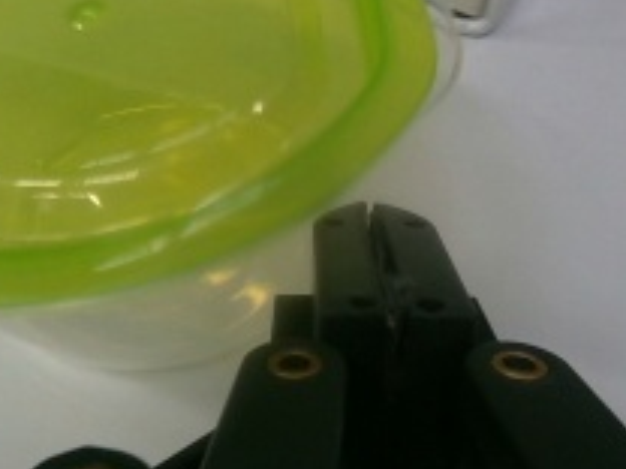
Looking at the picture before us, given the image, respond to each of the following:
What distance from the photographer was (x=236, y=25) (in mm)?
168

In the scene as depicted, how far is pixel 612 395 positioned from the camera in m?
0.135

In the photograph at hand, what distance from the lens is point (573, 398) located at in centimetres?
6.7

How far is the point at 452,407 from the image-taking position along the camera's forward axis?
0.077 m

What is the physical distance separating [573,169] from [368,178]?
52 mm

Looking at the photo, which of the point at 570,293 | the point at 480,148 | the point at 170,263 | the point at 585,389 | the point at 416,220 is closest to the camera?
the point at 585,389

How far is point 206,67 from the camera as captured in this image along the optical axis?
0.162 meters

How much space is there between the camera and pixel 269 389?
6.8 centimetres

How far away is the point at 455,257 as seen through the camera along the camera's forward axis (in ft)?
0.495

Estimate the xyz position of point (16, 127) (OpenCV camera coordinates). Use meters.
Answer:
(-0.072, -0.026, 0.156)

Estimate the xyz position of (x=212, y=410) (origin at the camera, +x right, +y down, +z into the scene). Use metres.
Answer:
(-0.018, 0.031, 0.116)

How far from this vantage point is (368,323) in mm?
78

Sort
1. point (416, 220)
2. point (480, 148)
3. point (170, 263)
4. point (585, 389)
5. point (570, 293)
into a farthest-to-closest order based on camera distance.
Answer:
1. point (480, 148)
2. point (570, 293)
3. point (170, 263)
4. point (416, 220)
5. point (585, 389)

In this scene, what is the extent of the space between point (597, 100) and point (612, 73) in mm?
12

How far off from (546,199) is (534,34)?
0.058 metres

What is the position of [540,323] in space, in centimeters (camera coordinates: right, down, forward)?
(4.9, 1.9, 14.3)

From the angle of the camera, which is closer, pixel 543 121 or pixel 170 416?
pixel 170 416

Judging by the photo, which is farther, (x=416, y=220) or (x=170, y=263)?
(x=170, y=263)

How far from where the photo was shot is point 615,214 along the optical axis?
15.8 cm

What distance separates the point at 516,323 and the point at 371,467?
0.075 metres

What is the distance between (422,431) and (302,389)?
1.9cm

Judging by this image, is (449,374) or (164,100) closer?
(449,374)
